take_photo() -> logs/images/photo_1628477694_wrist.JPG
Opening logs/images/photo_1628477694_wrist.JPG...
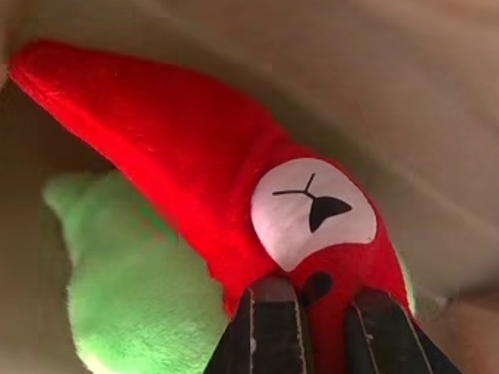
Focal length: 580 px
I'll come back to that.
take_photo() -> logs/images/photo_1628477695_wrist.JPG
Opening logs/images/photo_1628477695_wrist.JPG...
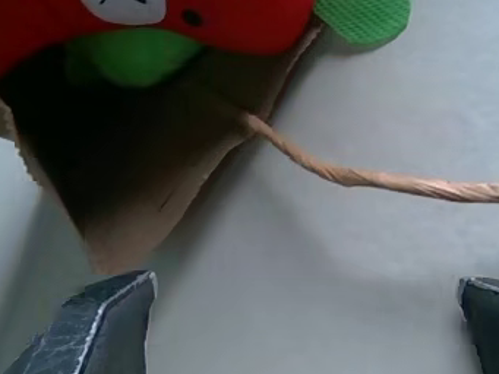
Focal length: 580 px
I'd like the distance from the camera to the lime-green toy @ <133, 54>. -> 16.5 centimetres from the camera.
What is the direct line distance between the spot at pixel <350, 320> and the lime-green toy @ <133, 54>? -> Best guess: 9.6 centimetres.
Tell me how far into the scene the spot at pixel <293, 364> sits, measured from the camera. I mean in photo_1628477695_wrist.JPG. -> Close to 12.4 centimetres.
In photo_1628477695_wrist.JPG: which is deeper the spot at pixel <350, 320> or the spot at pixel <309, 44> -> The spot at pixel <309, 44> lies farther out.
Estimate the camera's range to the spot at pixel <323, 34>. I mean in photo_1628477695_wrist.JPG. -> 15.6 centimetres or so.
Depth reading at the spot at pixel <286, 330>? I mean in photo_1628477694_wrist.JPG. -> Approximately 7.5 centimetres.
